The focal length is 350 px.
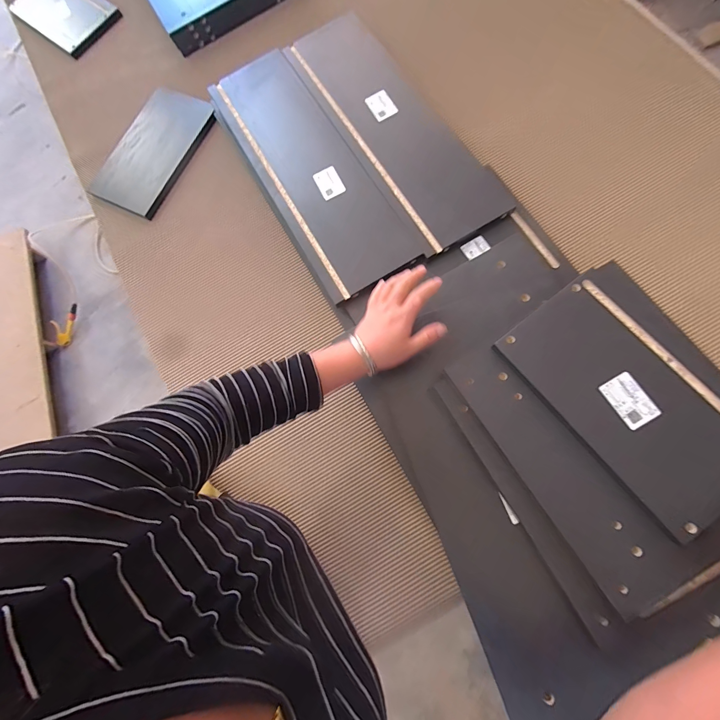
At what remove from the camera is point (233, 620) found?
0.20 meters

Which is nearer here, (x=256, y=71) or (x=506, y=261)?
(x=506, y=261)

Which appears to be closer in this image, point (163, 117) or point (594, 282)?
point (594, 282)

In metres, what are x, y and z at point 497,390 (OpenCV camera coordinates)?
(0.184, 0.041, 0.465)

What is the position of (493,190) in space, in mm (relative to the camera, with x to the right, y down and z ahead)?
(305, -387, 791)

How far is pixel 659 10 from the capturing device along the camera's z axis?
150.3 centimetres

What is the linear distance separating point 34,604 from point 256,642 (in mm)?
118

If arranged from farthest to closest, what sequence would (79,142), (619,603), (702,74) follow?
(79,142) > (702,74) > (619,603)

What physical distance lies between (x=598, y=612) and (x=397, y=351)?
389 mm

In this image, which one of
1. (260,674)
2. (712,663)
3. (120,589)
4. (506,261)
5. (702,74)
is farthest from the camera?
(702,74)

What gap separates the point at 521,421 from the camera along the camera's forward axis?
1.499 ft

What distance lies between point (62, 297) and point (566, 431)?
6.963 feet

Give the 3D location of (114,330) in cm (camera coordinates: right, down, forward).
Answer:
(-112.5, -13.7, 158.6)

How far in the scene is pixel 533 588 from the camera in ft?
1.43

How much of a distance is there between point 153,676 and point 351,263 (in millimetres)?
551

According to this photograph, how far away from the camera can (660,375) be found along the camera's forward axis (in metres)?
0.42

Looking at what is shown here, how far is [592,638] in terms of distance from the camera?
0.41 m

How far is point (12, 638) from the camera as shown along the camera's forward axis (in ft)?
0.41

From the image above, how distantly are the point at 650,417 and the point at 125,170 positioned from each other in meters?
1.03

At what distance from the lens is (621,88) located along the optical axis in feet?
2.29

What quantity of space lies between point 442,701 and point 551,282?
138.8 cm

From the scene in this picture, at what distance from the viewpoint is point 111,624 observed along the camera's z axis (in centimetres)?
15.0

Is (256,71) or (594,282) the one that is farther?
(256,71)
